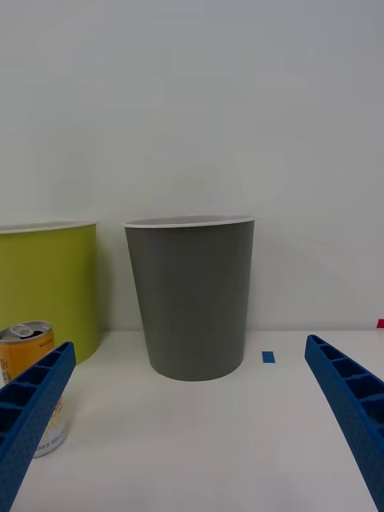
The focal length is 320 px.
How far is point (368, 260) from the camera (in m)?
0.57
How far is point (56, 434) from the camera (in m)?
0.34
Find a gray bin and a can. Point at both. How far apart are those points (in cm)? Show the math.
Gray bin: pixel (192, 290), depth ≈ 41.7 cm
Can: pixel (20, 347), depth ≈ 30.4 cm
Gap in the image plane ≈ 17.4 cm
Depth gap = 41.7 - 30.4 = 11.3 cm
Distance = √(gap in the image plane² + depth gap²) = √(17.4² + 11.3²) = 20.7 cm
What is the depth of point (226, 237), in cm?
40.4
